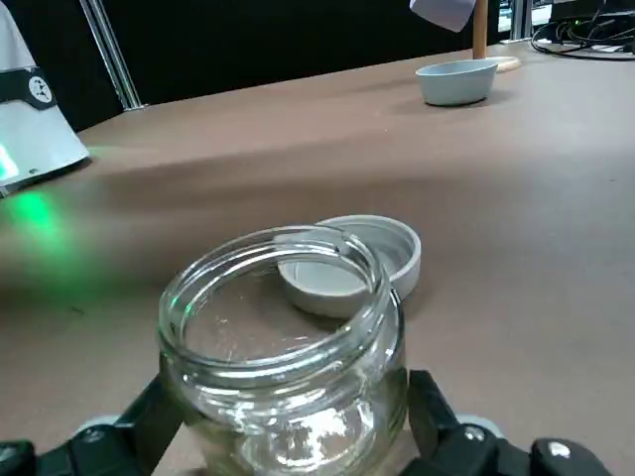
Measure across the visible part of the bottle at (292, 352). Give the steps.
Physical size: about 8.4 cm
Edge pixels: (160, 361), (402, 346)
Apparent size = sqrt((402 - 160)^2 + (361 - 346)^2) = 242 px
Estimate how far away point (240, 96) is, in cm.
102.4
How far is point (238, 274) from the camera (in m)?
0.195
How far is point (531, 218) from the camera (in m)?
0.261
